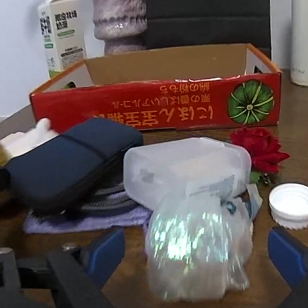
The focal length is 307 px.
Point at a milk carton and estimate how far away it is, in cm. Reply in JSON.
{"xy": [61, 35], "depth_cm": 55.8}
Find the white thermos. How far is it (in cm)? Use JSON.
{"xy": [307, 23], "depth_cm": 48.2}
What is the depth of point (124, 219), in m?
0.240
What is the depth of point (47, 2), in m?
0.521
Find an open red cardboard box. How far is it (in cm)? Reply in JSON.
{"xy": [155, 105], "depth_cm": 36.9}
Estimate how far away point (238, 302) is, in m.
0.175
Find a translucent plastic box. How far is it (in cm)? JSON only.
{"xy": [184, 171], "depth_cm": 21.6}
